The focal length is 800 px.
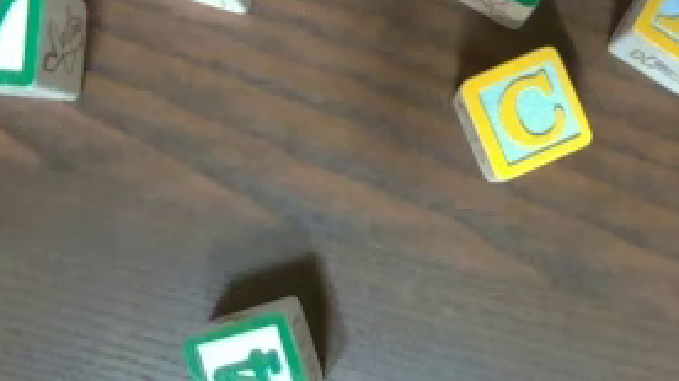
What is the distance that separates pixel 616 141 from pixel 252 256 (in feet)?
0.40

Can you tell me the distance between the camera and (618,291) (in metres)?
0.25

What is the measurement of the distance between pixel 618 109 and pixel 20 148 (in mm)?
186

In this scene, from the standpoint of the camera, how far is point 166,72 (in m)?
0.26

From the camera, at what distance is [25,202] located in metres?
0.26

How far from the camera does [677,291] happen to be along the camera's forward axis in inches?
9.61

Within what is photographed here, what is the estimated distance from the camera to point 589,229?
0.810ft

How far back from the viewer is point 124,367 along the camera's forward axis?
0.26 m

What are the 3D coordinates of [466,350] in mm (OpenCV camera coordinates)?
(41, 51, 250)

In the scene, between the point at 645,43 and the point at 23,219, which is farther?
the point at 23,219

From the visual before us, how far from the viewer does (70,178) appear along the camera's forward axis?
0.855 ft

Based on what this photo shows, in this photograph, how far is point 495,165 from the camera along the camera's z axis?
22.0 cm

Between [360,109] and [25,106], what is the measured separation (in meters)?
0.10

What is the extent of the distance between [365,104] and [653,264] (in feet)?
0.34

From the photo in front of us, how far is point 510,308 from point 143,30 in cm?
14.3

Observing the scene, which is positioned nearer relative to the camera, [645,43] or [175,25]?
[645,43]

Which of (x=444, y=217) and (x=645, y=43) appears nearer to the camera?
(x=645, y=43)

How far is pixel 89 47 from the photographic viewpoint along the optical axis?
0.854ft

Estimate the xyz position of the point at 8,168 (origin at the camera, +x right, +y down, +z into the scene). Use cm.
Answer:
(-9.9, -0.6, 26.2)

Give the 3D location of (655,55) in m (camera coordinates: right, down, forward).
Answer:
(0.092, -0.039, 0.223)
